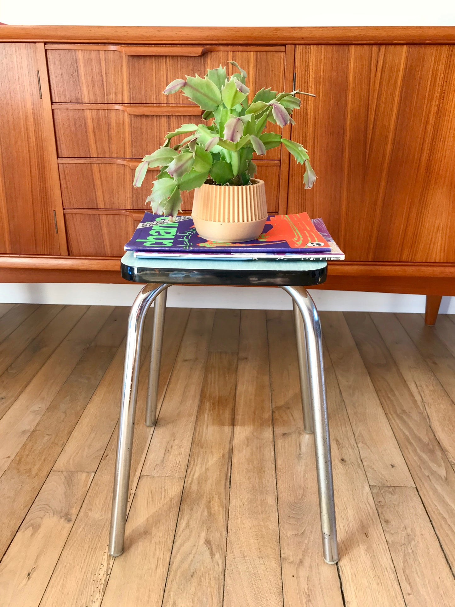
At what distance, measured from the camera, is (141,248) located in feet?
2.51

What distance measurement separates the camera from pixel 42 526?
33.6 inches

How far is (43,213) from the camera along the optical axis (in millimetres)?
1246

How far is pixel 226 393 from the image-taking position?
49.9 inches

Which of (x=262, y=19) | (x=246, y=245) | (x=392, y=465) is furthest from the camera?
(x=262, y=19)

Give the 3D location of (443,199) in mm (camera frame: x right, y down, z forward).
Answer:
(519, -249, 1185)

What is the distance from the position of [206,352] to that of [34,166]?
69cm

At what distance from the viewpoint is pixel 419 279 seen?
1256 mm

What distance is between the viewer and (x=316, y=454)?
2.50 feet

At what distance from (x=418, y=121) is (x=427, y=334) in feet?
2.45

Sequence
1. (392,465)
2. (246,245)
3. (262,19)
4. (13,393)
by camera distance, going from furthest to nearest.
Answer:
(262,19), (13,393), (392,465), (246,245)

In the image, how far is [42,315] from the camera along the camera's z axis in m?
1.74

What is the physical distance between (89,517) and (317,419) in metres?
0.45

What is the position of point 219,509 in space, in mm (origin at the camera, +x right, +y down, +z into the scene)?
(-15, 374, 897)

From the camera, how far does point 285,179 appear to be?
3.94ft

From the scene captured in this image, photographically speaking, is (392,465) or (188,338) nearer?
(392,465)

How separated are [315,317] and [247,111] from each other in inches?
12.9

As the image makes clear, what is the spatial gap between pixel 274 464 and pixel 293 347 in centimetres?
54

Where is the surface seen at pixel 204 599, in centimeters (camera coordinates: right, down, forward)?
(-3, 44, 73)

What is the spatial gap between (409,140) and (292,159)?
27 cm

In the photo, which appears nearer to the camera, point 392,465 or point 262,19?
point 392,465

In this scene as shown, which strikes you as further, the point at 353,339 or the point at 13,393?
the point at 353,339

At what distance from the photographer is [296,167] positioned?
1193 mm
